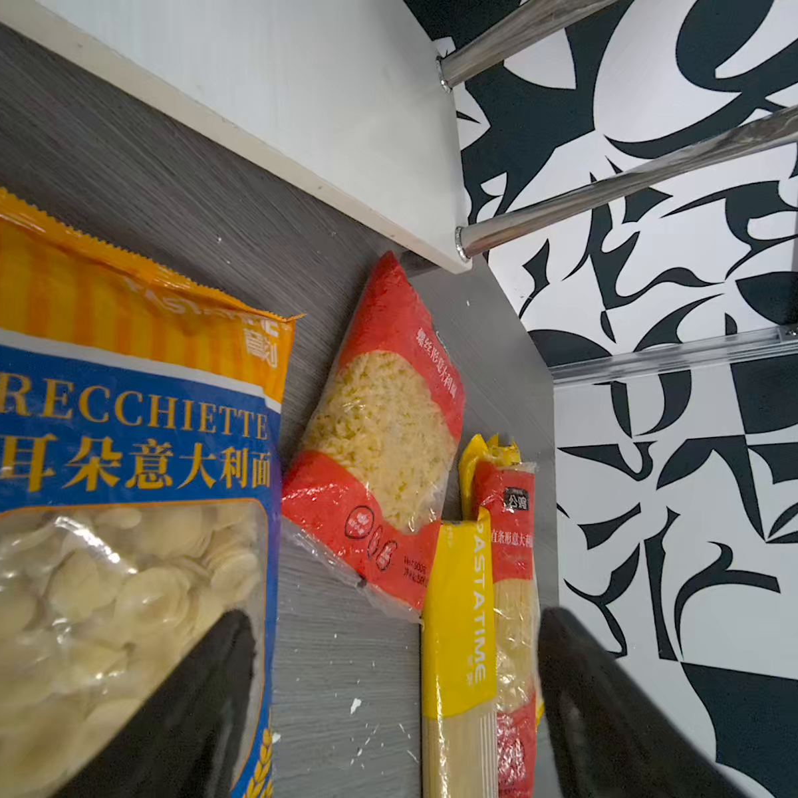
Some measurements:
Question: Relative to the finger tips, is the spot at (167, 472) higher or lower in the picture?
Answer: Higher.

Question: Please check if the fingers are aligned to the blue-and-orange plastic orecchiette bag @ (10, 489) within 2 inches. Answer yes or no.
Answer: No.

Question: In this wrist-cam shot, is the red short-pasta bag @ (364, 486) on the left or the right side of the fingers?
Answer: Left.

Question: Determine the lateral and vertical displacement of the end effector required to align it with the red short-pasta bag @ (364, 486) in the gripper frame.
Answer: Left 0.6 inches / down 3.8 inches.

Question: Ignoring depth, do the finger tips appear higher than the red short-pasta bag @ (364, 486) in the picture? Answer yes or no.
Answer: No.

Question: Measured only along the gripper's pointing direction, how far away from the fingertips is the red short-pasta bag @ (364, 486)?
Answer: Roughly 6.5 inches.

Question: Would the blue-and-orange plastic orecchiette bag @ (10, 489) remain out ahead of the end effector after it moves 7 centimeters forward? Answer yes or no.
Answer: No.

